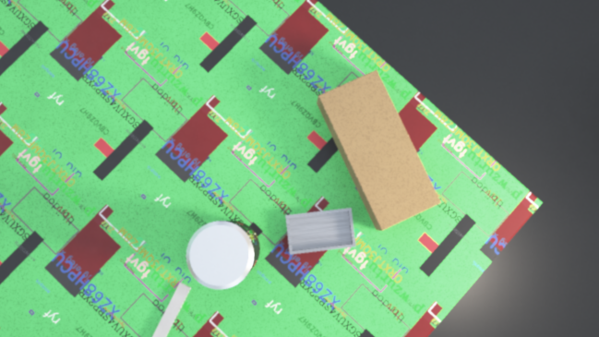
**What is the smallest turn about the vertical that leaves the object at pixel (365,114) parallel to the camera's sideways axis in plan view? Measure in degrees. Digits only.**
65

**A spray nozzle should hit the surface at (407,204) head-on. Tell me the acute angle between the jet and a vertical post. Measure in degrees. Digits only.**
0

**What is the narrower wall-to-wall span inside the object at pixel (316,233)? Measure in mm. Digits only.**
38

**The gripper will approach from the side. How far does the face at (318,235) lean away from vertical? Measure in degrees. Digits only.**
90

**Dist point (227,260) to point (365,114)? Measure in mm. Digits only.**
228

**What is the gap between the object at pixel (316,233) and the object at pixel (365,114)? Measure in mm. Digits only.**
17

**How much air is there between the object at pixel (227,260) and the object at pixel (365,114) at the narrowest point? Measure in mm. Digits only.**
130

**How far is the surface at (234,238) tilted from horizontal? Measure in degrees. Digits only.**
0

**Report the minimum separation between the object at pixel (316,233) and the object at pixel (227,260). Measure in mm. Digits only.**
34

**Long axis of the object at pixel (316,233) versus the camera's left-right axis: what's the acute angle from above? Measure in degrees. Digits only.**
6

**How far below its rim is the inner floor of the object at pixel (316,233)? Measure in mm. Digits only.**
9

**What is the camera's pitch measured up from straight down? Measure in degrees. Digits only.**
5

